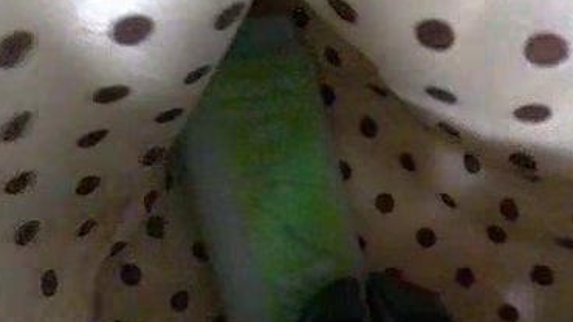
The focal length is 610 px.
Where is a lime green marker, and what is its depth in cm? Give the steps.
Pixel: (267, 197)
Endpoints: (196, 222), (340, 182)
Span in pixels = √((340 - 196)² + (222 - 182)²) = 149 px
Real span ≈ 2.4 cm
Distance from the camera = focal length × real span / span in pixels = 610 × 2.4 / 149 = 9.8 cm
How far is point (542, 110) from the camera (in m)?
0.077
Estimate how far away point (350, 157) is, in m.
0.101
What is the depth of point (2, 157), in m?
0.069
